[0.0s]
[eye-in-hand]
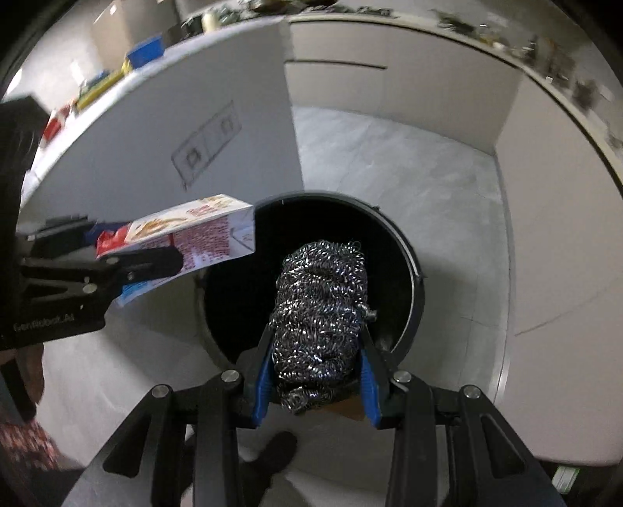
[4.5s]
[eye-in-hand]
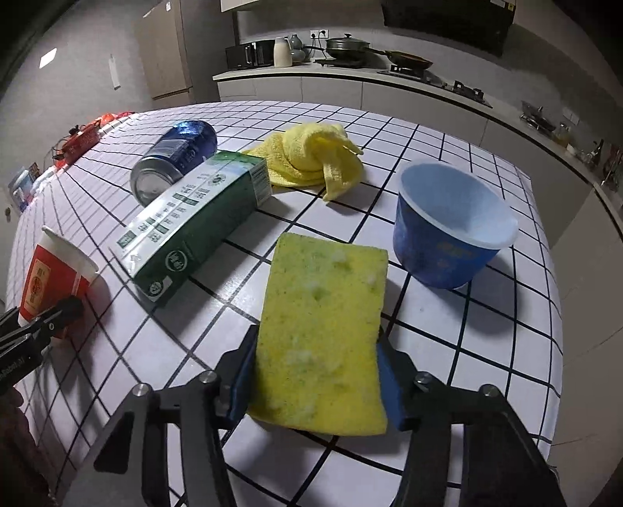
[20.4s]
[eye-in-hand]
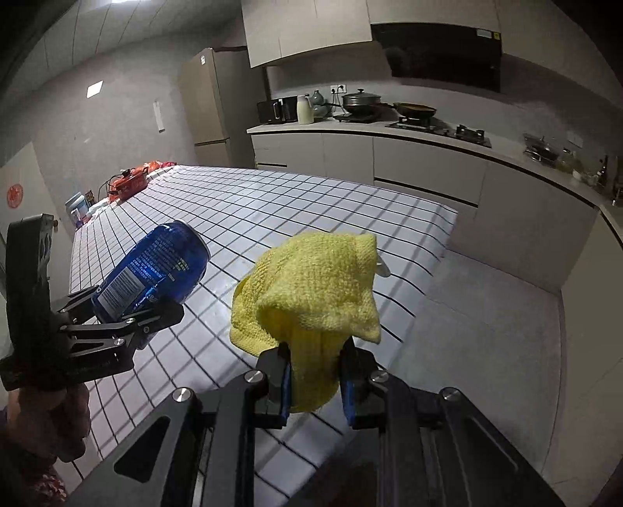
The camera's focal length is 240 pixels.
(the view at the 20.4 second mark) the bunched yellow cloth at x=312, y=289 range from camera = 9.0 cm
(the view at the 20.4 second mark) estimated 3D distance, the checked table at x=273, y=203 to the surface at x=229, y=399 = 46.0 cm
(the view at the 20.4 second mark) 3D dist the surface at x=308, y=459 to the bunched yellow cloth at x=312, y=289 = 16.7 cm
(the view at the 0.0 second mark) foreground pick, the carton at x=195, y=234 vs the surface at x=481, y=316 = The carton at x=195, y=234
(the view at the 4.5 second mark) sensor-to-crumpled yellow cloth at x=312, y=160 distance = 17.8 cm
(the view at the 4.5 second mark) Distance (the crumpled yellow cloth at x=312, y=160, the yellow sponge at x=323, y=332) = 13.6 cm
